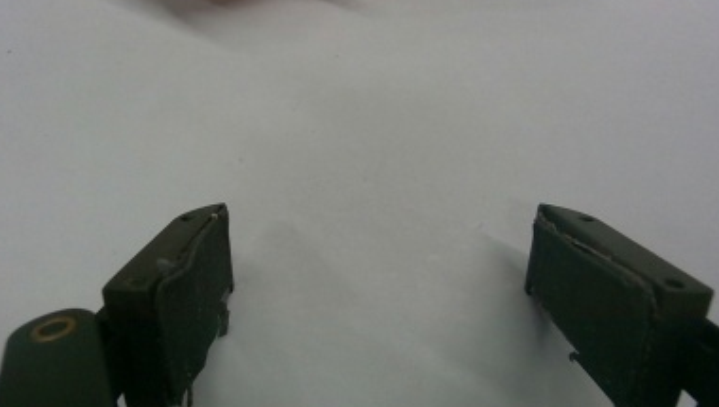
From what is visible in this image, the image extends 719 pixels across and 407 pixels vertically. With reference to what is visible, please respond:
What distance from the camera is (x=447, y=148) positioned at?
4.96 inches

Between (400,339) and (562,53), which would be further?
(562,53)

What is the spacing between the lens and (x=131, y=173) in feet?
0.39

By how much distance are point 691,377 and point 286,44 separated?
0.14m

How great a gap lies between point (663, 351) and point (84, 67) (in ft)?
0.57

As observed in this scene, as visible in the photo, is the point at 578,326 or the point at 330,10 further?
the point at 330,10

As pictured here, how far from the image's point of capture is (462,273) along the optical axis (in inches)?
4.21

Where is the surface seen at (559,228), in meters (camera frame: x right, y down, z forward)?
(0.040, 0.005, 0.084)

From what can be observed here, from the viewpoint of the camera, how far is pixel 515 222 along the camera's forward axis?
115 millimetres

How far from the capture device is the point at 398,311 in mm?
102

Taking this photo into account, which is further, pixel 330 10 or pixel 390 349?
pixel 330 10

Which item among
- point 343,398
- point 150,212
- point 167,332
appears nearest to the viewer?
point 167,332

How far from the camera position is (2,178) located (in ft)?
0.38

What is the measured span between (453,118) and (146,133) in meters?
0.10

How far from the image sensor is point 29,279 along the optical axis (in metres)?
0.10

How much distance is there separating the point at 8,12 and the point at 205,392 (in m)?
0.16

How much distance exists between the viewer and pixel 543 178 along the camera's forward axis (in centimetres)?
12.2

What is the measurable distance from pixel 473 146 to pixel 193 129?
0.09 meters

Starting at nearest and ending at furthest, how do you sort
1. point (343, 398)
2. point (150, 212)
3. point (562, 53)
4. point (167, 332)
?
point (167, 332)
point (343, 398)
point (150, 212)
point (562, 53)

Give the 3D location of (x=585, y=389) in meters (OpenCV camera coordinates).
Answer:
(0.048, 0.039, 0.088)

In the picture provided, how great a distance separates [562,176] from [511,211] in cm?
2.1

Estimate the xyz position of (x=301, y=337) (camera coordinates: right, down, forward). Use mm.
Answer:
(-14, 32, 98)

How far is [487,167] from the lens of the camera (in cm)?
12.3
